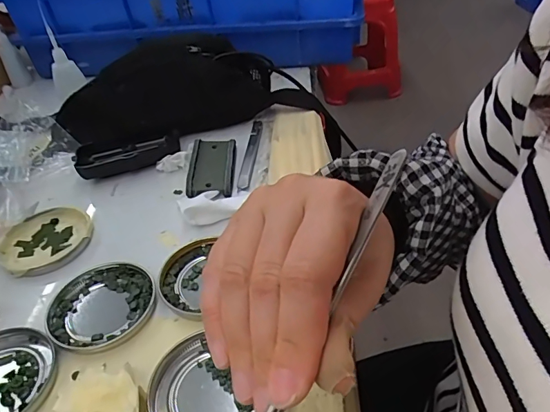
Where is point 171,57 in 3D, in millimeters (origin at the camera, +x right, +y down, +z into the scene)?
(-116, -168, 484)

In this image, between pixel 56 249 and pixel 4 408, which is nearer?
pixel 4 408

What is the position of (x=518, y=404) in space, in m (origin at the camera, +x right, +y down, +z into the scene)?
(0.098, 0.079, 0.173)

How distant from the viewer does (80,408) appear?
0.778 ft

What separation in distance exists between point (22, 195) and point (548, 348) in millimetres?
460

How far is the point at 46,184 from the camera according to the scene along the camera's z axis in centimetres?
46.2

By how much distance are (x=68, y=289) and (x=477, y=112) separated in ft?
1.13

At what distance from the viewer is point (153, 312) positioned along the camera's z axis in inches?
12.51

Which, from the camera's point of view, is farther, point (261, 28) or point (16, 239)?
point (261, 28)

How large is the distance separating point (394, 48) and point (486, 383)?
2.24 metres

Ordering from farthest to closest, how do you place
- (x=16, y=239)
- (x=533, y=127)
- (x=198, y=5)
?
(x=198, y=5), (x=16, y=239), (x=533, y=127)

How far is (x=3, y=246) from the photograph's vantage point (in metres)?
0.39

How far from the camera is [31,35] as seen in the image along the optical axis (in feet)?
2.23

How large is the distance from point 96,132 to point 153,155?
8.6cm

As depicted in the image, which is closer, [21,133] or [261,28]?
[21,133]

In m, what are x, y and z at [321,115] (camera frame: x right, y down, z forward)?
(0.060, -0.117, 0.553)

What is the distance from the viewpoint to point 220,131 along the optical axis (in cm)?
52.8

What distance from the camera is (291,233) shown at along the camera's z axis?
0.551 feet

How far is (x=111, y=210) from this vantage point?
0.43 m

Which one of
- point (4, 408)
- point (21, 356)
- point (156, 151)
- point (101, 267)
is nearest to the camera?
point (4, 408)

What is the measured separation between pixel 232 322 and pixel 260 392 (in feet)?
0.09

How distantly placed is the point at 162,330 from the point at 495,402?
0.22 metres

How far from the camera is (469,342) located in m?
0.21
